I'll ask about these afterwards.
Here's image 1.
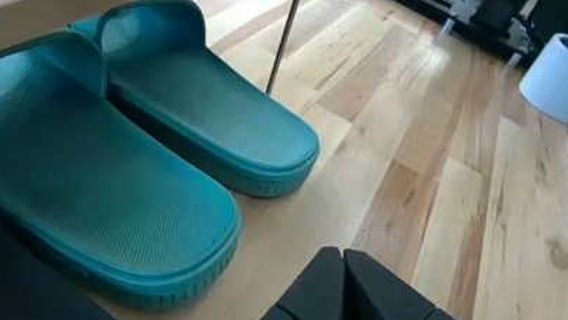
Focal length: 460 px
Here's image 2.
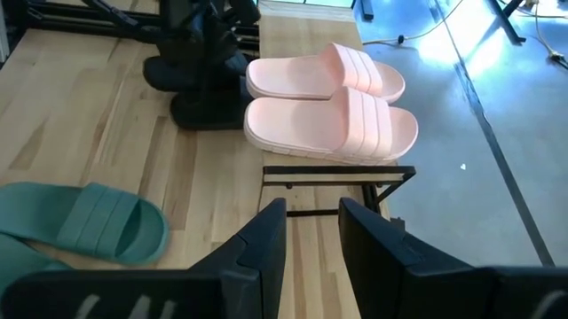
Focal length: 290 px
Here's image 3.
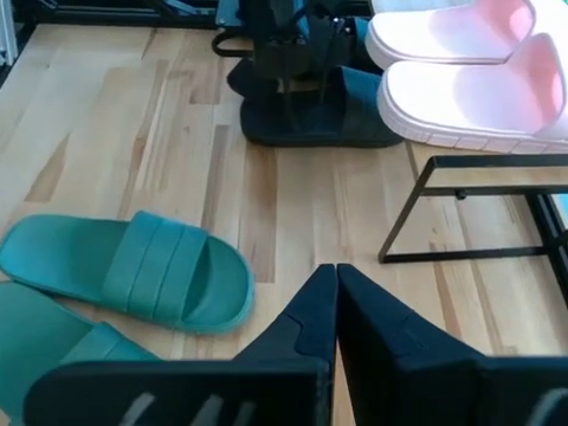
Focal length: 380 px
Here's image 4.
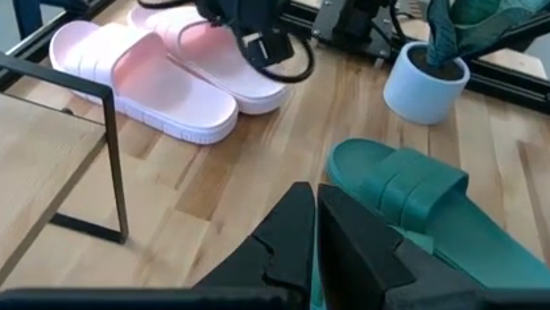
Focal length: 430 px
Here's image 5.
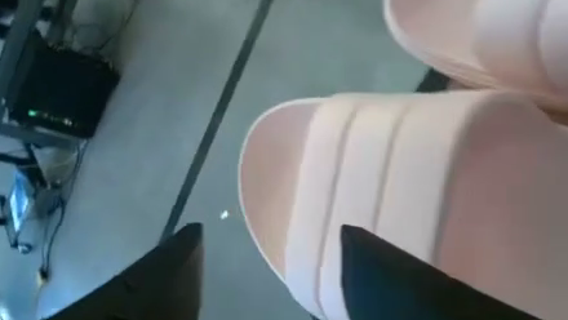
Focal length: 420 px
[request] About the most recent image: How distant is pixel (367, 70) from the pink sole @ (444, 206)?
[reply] 131.4 cm
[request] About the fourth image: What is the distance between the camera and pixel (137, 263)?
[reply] 38.4 cm
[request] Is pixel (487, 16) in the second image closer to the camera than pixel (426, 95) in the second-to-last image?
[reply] No
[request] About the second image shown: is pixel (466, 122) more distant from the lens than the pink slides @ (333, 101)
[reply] Yes
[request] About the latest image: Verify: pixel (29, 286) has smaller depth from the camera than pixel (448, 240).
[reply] No
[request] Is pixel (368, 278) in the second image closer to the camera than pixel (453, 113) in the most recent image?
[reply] Yes
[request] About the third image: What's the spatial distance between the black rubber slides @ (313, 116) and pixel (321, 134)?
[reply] 3.0 cm
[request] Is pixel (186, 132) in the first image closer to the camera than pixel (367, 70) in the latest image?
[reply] Yes
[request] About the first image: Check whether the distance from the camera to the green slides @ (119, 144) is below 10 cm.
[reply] No
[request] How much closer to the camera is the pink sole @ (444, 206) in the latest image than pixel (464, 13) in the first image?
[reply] 55.5 cm
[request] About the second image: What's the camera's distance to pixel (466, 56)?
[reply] 225.2 cm
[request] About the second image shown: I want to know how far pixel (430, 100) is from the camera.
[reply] 195.4 cm
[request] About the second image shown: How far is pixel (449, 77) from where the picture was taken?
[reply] 210.2 cm
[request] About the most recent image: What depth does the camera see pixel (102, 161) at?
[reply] 242.6 cm
